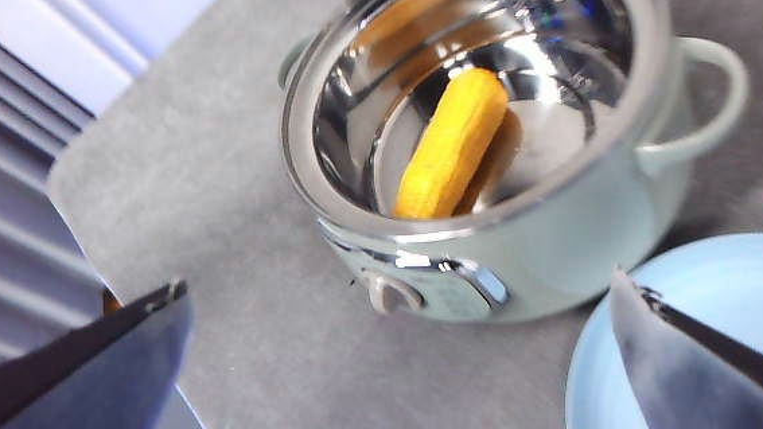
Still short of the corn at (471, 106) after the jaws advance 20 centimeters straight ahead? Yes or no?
yes
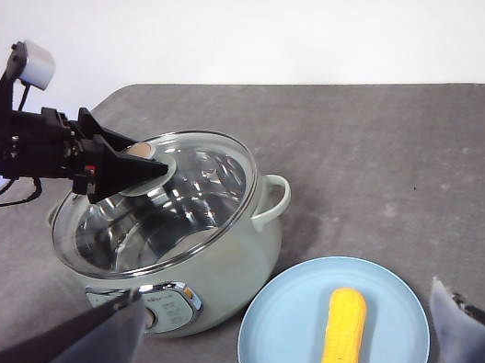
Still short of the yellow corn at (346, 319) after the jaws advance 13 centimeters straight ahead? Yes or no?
yes
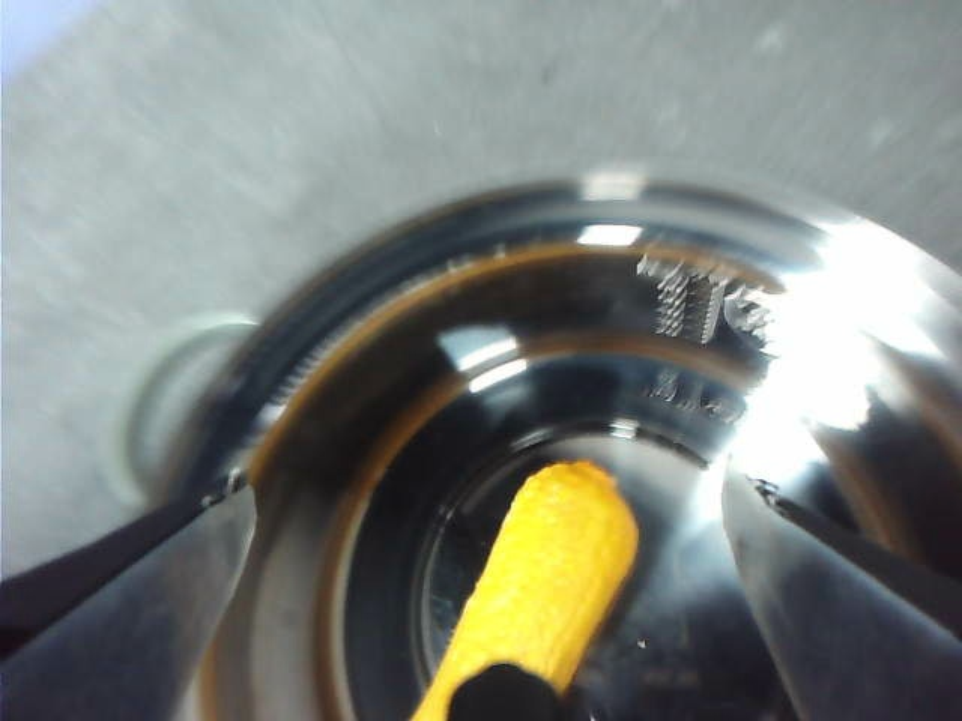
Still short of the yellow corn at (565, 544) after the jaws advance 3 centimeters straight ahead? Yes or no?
yes
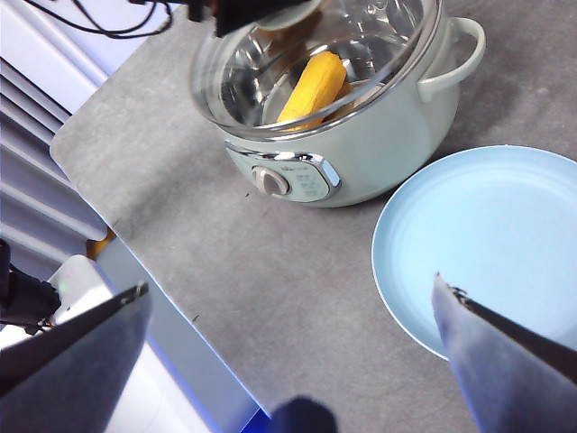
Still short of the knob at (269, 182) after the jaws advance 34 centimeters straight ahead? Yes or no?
no
